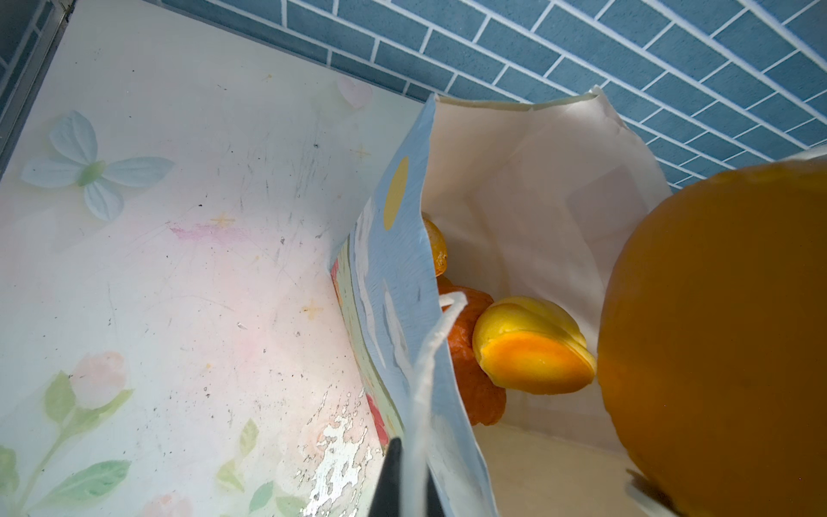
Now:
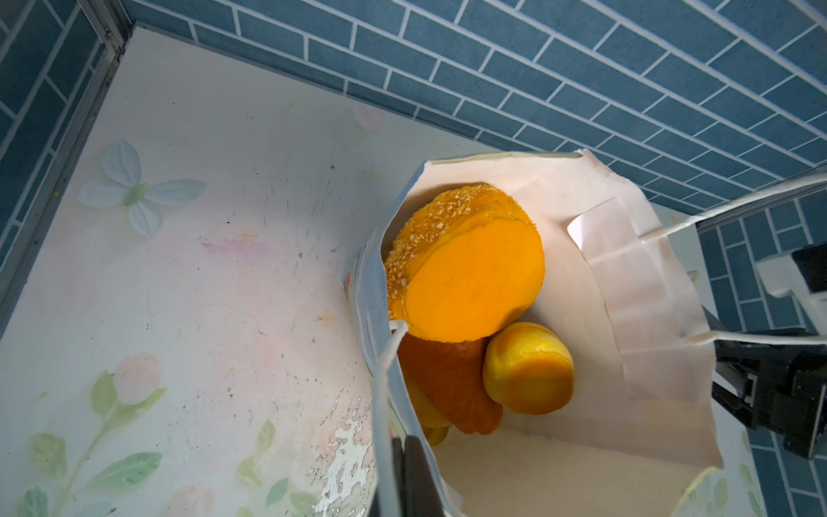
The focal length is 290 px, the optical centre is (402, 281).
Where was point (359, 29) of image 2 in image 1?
out of view
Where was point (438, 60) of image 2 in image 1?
[430, 28]
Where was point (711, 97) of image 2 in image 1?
[713, 73]
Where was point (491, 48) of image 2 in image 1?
[487, 15]
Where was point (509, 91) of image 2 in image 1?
[505, 64]
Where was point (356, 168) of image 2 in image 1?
[342, 147]
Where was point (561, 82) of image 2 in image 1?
[560, 55]
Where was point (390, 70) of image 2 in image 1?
[378, 39]
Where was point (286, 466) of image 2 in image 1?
[271, 468]
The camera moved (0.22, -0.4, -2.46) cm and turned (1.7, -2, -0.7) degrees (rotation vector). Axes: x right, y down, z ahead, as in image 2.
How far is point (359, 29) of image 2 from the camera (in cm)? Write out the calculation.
Same point in image 1: out of view, so can't triangulate
Estimated depth ≈ 40.1 cm
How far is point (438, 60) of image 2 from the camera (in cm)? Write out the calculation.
Same point in image 1: (430, 28)
Lens distortion: small, but non-square pixels can throw off triangulation
Estimated depth ≈ 42.7 cm
